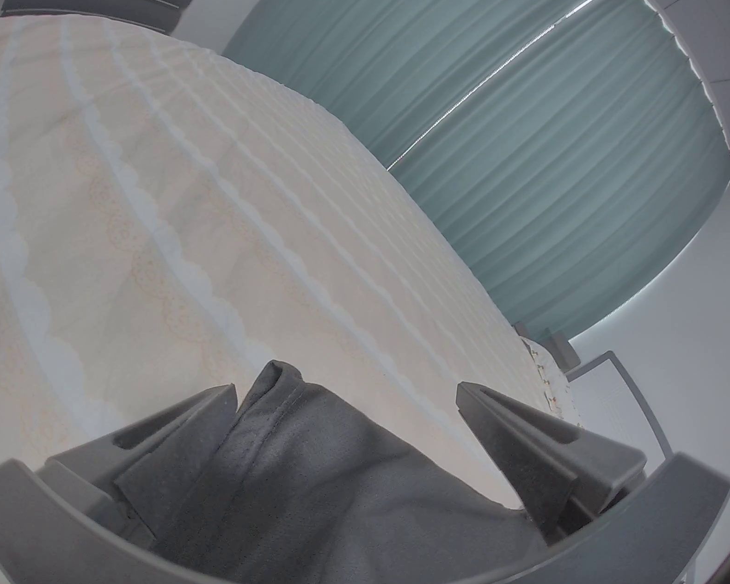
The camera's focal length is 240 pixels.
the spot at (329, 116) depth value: 82.2 cm.
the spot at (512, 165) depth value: 111.2 cm.
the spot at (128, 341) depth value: 7.4 cm.
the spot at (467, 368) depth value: 35.2 cm.
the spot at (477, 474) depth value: 21.5 cm.
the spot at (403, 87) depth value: 106.1 cm.
